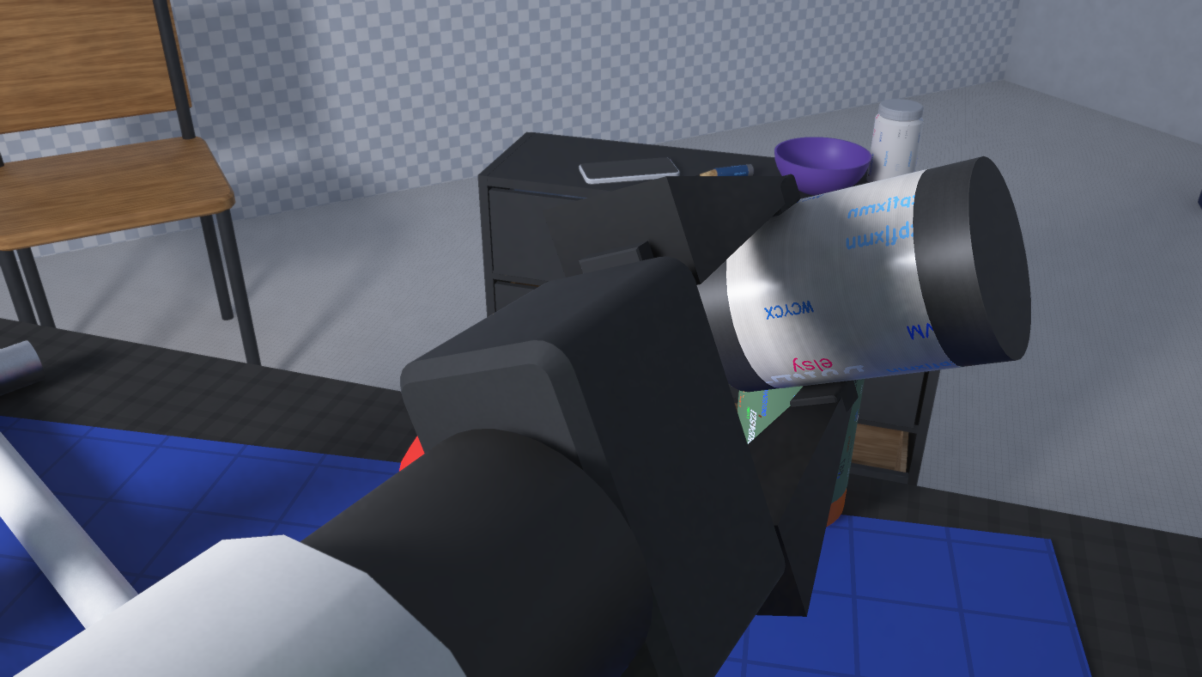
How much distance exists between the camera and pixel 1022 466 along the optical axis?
1956 millimetres

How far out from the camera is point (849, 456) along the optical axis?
504 mm

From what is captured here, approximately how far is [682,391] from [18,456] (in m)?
0.462

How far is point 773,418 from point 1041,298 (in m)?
2.323

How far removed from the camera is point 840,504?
20.39 inches

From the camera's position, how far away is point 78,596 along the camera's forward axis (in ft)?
1.454

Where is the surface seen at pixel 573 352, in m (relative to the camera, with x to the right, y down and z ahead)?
(-0.005, 0.003, 0.183)

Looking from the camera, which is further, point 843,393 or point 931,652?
point 931,652

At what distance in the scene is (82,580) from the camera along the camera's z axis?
0.448m

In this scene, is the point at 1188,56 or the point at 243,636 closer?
the point at 243,636

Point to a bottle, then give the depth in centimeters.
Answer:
(876, 283), 27.7 centimeters

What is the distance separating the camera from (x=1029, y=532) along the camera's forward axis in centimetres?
51.5

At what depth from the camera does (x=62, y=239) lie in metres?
1.825

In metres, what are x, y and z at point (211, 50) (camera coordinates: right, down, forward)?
(-1.059, -0.784, 2.726)

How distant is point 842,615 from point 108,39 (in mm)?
2101

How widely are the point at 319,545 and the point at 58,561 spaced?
371 millimetres

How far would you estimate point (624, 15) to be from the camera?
10.716 feet

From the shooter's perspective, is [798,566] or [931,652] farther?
[931,652]
